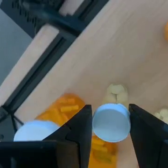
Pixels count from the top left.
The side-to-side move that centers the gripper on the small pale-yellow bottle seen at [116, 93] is 0.012 m to the right.
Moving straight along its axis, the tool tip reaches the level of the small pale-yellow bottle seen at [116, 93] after 0.046 m.
